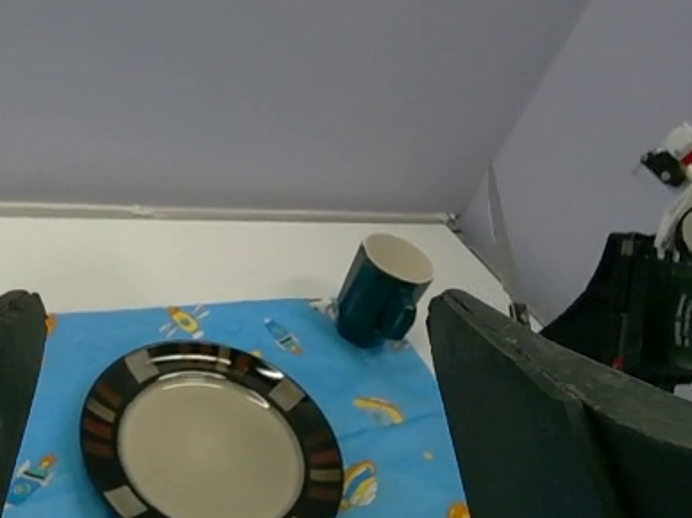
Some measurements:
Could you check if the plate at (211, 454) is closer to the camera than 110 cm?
yep
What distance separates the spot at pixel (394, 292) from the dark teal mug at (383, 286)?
Straight line: 1.3 cm.
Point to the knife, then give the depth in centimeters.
I can't find the knife in this picture.
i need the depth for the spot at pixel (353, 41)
82.7 cm.
